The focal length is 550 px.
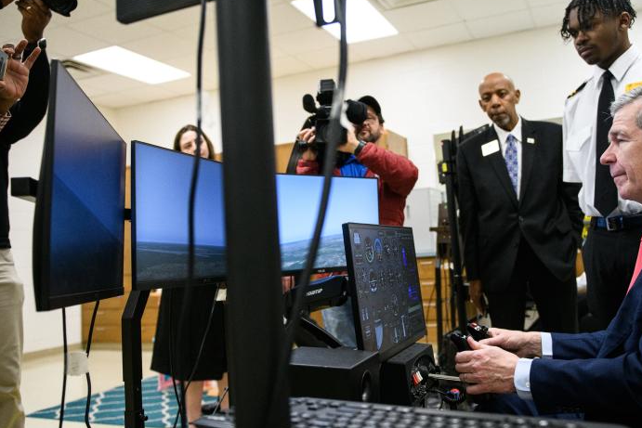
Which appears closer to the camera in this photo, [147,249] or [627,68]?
[147,249]

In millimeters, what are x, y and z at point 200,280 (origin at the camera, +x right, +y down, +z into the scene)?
(-249, 138, 1175)

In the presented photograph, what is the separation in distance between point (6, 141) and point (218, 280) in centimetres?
108

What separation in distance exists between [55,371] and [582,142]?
487 cm

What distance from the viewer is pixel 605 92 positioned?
78.6 inches

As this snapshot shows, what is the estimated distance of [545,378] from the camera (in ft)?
3.12

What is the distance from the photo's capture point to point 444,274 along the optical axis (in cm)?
458

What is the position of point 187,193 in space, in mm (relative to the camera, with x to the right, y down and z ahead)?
(-280, -44, 1186)

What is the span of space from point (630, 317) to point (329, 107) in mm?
995

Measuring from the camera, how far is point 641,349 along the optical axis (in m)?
0.87

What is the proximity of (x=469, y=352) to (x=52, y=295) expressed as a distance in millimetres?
729

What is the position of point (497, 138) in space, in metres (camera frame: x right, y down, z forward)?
(0.88, -0.37, 2.69)

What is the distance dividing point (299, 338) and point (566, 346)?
59 centimetres

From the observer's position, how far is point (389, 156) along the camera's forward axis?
2.10 m

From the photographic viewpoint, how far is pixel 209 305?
1876mm

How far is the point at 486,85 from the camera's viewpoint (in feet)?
8.97

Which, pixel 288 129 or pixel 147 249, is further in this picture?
pixel 288 129

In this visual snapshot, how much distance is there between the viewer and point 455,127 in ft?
18.6

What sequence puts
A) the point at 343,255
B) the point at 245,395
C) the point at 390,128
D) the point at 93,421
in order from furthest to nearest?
the point at 390,128 > the point at 93,421 > the point at 343,255 > the point at 245,395

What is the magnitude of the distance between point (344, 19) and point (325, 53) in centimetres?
559

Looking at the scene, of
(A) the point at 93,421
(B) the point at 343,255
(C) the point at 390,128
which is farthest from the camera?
(C) the point at 390,128

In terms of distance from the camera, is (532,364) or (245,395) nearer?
(245,395)

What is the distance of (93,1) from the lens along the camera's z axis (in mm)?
4424
